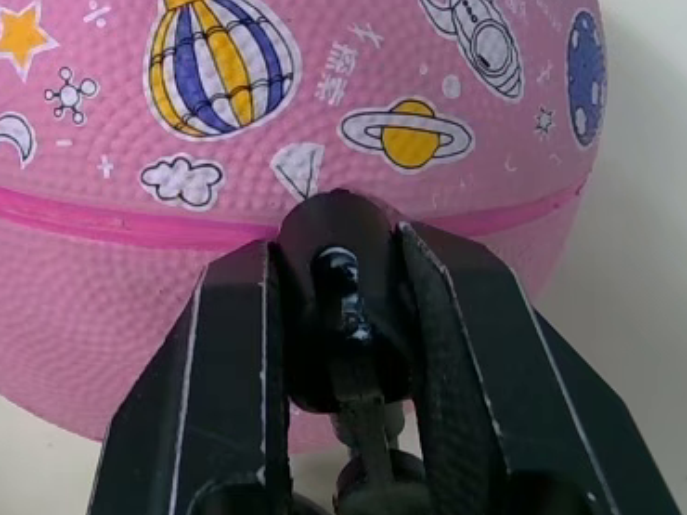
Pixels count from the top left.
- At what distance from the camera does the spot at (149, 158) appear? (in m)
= 0.098
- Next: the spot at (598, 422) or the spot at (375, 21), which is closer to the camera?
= spot at (598, 422)
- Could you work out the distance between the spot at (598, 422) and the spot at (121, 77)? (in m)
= 0.072
